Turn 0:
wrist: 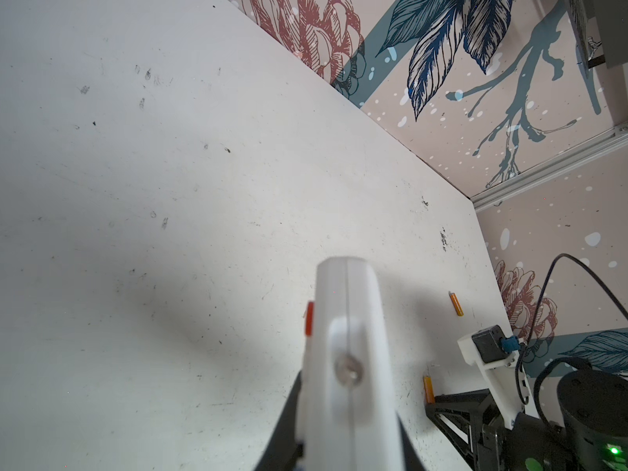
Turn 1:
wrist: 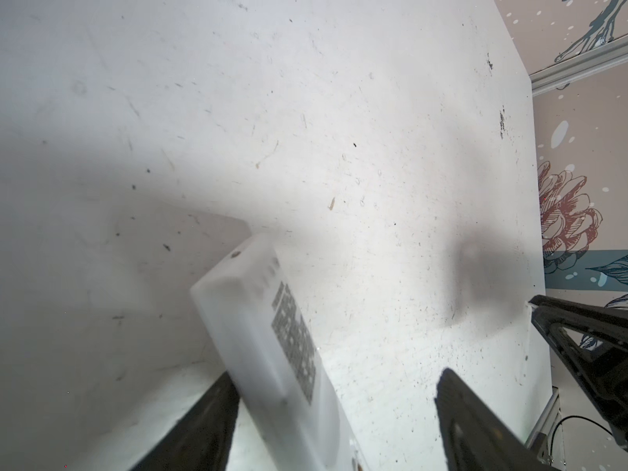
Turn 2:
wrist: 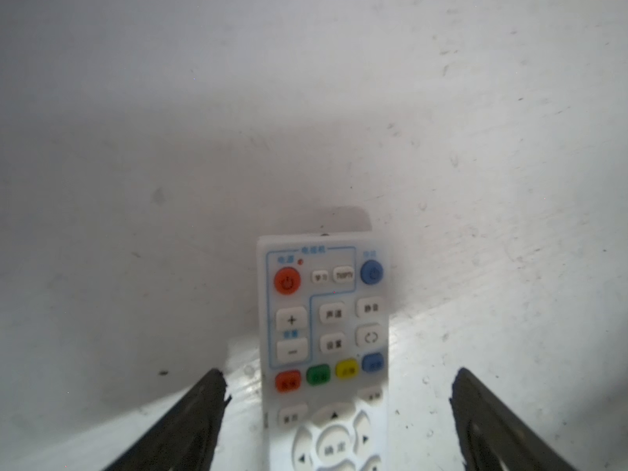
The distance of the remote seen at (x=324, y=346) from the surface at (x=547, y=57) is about 16.0 cm.
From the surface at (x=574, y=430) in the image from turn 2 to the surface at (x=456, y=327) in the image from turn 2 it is 12.2 cm.
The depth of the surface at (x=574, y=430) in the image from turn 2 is 15.6 cm.
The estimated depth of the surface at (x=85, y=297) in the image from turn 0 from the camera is 19.5 cm.
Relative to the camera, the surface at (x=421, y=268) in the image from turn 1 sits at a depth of 22.5 cm.
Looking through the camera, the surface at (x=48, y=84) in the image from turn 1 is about 9.0 cm away.
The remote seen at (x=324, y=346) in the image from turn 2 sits 9.3 cm from the camera.
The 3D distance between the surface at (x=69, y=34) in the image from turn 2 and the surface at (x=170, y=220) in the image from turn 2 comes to 5.8 cm.
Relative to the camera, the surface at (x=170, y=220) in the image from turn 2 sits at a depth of 9.8 cm.
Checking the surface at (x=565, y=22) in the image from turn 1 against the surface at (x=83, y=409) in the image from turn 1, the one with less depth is the surface at (x=83, y=409) in the image from turn 1.
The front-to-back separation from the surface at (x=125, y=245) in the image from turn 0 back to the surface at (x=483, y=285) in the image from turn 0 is 42.6 cm.
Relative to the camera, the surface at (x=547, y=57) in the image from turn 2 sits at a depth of 11.6 cm.
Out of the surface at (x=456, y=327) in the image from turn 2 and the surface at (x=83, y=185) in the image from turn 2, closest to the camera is the surface at (x=83, y=185) in the image from turn 2.
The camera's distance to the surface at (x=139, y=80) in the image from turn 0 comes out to 27.4 cm.
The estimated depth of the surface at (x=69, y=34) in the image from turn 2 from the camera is 8.6 cm.
